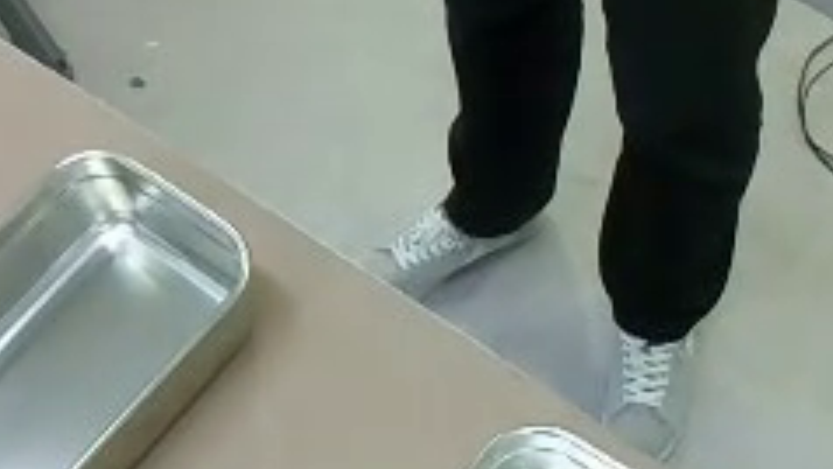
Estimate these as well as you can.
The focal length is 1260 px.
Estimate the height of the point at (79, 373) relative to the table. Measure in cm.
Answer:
0.0 centimeters
